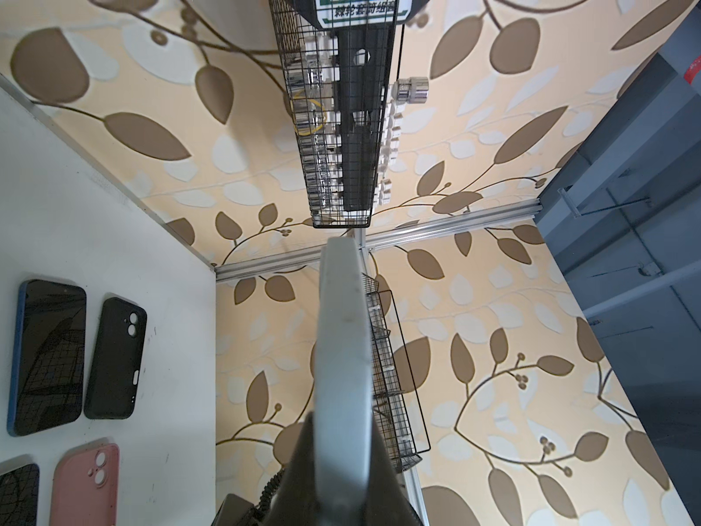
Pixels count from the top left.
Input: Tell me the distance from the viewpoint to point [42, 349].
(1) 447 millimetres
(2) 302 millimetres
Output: (2)
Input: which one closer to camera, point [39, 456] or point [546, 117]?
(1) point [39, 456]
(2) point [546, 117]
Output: (1)
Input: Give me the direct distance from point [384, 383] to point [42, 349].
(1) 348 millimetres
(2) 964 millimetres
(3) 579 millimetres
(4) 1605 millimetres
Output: (3)
